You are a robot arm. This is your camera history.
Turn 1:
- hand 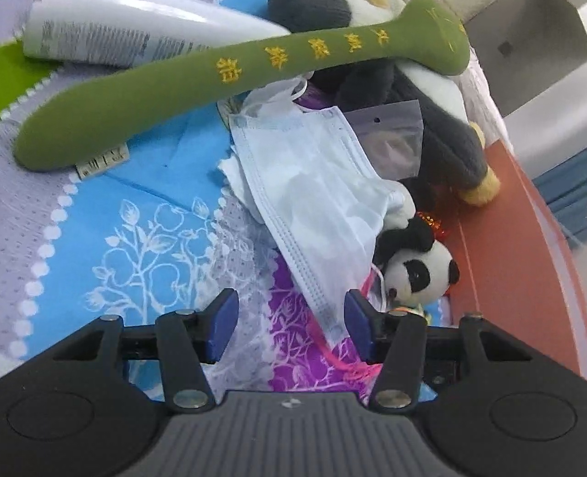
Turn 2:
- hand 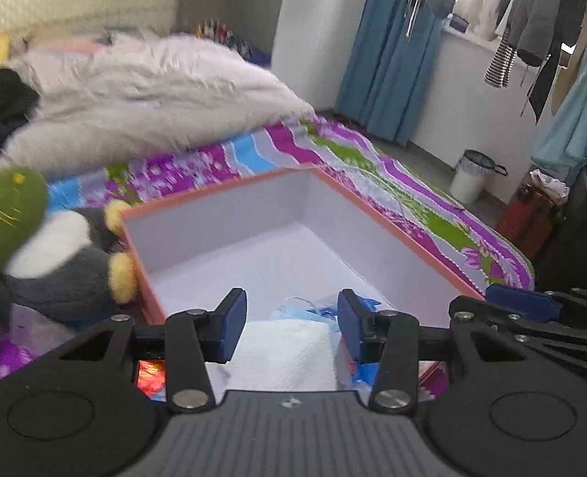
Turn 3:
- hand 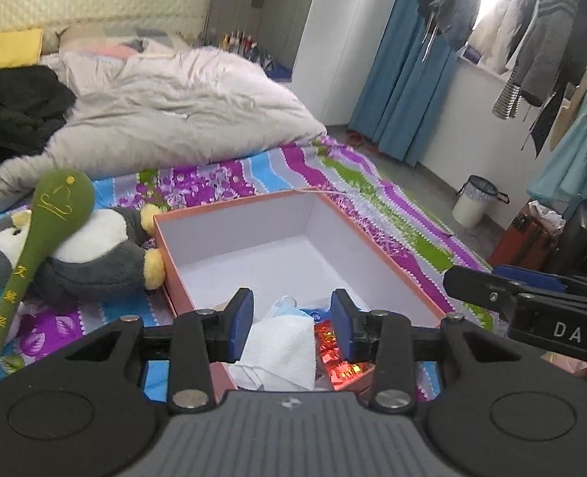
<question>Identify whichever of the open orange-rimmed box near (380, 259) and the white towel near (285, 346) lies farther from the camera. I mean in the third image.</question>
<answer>Farther: the open orange-rimmed box</answer>
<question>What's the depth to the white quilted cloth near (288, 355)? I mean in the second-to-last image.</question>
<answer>12.2 inches.</answer>
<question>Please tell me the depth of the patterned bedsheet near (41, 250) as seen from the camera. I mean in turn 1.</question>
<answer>It's roughly 4.7 inches from the lens.</answer>
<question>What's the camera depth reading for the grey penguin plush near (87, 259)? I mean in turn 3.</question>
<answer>Roughly 16.0 inches.</answer>
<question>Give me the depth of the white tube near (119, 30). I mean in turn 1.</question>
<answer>Depth: 6.1 inches.</answer>
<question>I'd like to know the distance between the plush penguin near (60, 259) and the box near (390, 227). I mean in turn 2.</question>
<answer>16.1 inches</answer>
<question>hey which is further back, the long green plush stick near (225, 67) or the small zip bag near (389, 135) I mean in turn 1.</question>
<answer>The small zip bag lies farther out.</answer>
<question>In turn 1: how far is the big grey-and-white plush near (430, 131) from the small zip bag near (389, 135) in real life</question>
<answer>Roughly 1.6 inches.</answer>
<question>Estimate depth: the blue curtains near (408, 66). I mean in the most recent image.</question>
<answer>81.1 inches, roughly.</answer>
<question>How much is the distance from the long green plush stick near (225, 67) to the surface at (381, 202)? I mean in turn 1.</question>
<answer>4.9 inches</answer>
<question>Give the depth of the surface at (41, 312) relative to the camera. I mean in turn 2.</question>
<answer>The depth is 11.5 inches.</answer>
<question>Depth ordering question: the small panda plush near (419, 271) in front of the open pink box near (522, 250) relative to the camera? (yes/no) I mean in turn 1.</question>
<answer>yes</answer>
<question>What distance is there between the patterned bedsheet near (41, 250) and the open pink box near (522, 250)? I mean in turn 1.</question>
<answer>About 14.5 inches.</answer>
